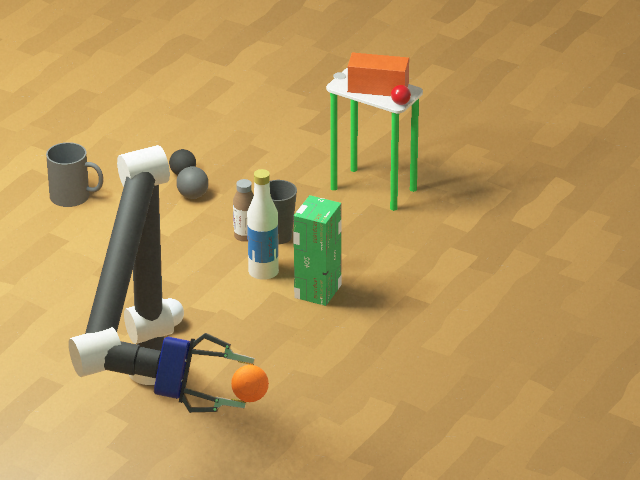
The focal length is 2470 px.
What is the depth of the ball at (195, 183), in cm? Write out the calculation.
Real size ≈ 6.6 cm
Edges: (176, 183), (208, 183)
Size in the image = 208 − 176 = 32 px
Depth = focal length × real size ÷ size in the image = 2470 × 6.6 ÷ 32 = 509.4 cm
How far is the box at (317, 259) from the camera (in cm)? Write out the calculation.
Real size ≈ 21.1 cm
Edges: (317, 197), (317, 303)
Size in the image = 303 − 197 = 106 px
Depth = focal length × real size ÷ size in the image = 2470 × 21.1 ÷ 106 = 491.7 cm
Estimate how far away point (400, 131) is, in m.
5.302
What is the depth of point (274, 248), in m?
4.833
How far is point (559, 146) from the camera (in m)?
5.252
